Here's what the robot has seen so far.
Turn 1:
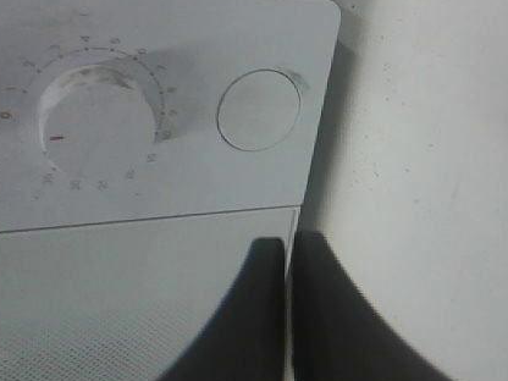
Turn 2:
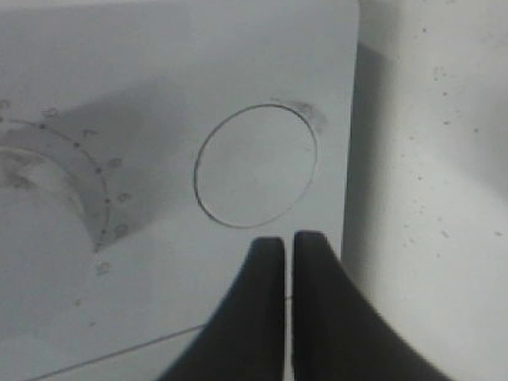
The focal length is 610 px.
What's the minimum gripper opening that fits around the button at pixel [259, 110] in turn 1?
approx. 1.3 inches
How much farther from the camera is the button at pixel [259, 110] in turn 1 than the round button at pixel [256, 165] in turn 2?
3.3 inches
